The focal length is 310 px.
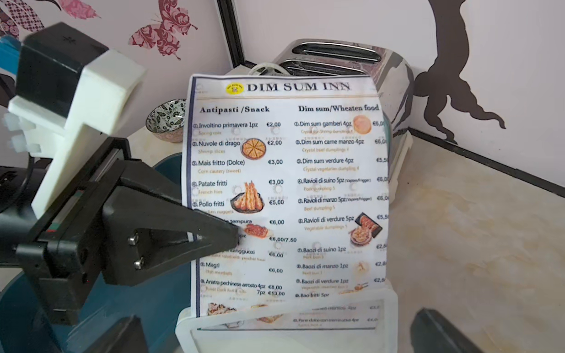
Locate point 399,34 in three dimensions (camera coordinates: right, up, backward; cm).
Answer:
(22.3, 25.3, -57.5)

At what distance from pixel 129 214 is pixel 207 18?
80.9 cm

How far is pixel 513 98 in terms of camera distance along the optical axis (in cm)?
51.0

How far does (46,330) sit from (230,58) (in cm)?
76.1

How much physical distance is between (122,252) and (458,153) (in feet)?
2.03

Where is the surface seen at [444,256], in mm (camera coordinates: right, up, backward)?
(236, -107, -459)

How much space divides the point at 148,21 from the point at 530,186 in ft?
2.83

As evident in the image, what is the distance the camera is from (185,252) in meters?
0.21

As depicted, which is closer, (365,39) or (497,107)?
(497,107)

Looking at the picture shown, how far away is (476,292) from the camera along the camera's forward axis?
16.55 inches

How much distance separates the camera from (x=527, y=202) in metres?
0.49

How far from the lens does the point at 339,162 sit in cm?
21.3

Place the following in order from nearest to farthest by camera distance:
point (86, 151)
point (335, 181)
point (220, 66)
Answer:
point (86, 151) → point (335, 181) → point (220, 66)

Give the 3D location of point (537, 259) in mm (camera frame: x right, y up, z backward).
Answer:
(352, -106, -437)

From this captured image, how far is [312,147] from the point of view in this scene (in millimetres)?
212

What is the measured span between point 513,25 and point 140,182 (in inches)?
21.75

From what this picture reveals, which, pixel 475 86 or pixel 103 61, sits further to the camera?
pixel 475 86

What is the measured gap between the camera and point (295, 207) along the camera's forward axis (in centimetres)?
21.3

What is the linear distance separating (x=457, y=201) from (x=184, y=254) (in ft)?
1.53

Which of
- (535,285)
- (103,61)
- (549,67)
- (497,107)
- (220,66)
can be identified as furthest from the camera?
(220,66)

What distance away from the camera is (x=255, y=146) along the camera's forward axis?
208mm

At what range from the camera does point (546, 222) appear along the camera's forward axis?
46.9 centimetres

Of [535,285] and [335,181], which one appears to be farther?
[535,285]
